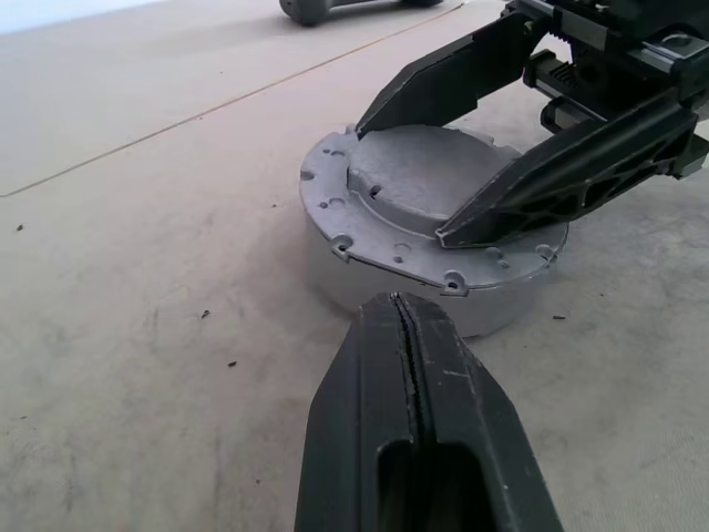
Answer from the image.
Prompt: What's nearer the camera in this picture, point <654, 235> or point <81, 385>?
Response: Point <81, 385>, it seems.

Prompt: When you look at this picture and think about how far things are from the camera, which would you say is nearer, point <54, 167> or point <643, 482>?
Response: It looks like point <643, 482> is nearer.

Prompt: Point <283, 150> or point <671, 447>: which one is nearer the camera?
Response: It looks like point <671, 447> is nearer.

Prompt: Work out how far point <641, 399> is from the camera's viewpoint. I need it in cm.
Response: 13.5 cm or so.

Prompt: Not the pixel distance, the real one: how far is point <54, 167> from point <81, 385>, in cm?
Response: roughly 17.0 cm

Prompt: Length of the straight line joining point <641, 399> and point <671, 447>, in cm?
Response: About 1.5 cm.

